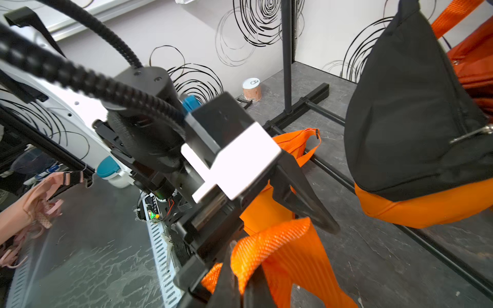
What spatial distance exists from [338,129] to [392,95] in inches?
10.87

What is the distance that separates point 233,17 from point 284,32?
35.1 cm

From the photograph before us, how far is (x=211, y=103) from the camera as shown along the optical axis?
9.4 cm

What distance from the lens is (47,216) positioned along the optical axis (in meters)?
0.516

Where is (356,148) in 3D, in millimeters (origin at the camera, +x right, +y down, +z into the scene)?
(194, -8, 290)

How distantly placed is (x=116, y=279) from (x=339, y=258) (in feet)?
1.665

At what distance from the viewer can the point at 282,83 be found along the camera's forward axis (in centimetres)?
75.6

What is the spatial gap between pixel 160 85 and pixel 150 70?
0.028 meters

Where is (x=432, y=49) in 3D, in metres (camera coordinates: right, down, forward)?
(0.260, -0.132, 0.233)

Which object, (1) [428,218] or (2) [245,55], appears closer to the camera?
(1) [428,218]

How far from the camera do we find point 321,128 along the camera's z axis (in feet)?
1.832

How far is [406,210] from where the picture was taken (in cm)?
22.2

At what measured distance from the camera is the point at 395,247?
1.100ft

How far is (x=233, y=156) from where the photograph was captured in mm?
87

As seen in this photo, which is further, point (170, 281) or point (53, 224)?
point (53, 224)

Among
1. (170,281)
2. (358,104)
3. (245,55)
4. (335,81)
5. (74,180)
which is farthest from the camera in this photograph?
(245,55)

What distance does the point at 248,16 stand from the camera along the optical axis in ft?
2.255

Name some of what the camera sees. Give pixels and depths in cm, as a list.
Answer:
- orange strap [267,245]: 7.7 cm
